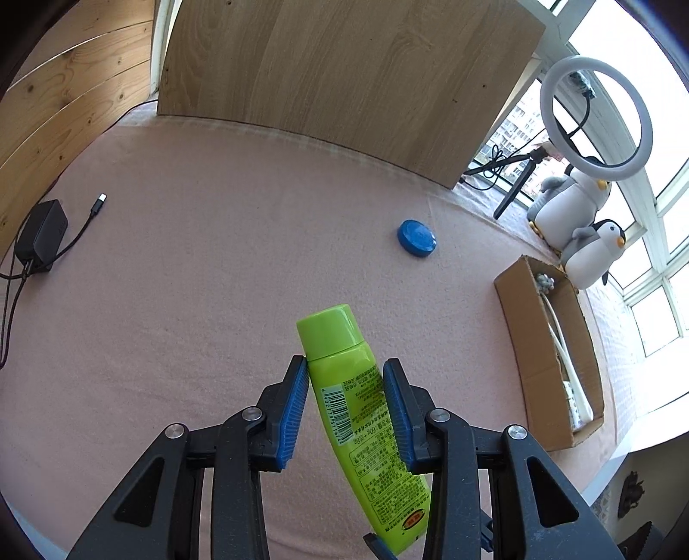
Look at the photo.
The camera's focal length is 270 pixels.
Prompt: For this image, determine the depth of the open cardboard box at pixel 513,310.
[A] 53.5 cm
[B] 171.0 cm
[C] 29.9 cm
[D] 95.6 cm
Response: C

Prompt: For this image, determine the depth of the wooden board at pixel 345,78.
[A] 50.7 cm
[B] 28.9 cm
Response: B

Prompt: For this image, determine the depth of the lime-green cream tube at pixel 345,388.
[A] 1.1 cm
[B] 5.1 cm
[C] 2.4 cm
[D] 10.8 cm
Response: D

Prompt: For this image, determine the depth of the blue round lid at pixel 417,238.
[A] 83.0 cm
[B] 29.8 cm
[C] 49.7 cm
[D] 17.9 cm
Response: B

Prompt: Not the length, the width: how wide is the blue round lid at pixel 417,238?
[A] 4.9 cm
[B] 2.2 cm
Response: A

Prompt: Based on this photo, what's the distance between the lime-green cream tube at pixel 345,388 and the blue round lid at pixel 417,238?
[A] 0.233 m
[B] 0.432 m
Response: A

